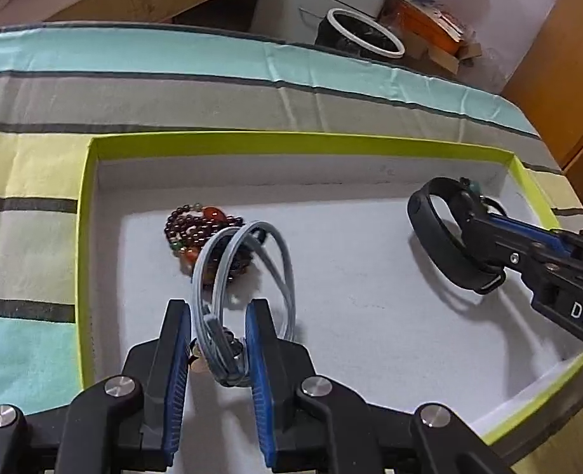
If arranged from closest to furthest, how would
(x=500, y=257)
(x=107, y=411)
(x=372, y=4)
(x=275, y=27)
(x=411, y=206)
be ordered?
(x=107, y=411)
(x=500, y=257)
(x=411, y=206)
(x=372, y=4)
(x=275, y=27)

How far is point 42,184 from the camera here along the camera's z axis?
0.152m

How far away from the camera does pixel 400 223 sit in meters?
0.214

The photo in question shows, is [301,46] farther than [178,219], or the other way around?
[301,46]

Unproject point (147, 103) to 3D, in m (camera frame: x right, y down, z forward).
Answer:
(-0.081, -0.076, 0.203)

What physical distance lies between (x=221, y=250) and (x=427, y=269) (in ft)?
0.379

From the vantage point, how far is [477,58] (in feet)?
4.576

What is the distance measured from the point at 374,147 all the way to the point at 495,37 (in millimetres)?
1579

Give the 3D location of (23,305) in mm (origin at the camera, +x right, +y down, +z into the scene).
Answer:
(-100, 28, 121)

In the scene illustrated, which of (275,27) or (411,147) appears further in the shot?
(275,27)

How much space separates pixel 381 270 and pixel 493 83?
1.661 m

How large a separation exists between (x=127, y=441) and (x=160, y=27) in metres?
0.271

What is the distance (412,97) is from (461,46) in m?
1.277

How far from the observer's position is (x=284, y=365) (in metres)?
0.085

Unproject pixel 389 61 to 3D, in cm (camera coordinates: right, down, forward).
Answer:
(28.6, -47.1, 97.6)

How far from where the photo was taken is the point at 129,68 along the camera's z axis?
0.701 feet

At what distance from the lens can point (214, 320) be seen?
4.83 inches

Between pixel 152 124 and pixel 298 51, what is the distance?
0.475 feet

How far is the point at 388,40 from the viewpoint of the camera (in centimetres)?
104.6

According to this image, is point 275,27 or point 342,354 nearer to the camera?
point 342,354

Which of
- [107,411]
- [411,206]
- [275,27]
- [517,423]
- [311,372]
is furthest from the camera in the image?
[275,27]

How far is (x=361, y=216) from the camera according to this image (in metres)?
0.206

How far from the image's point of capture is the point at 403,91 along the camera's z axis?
1.008ft
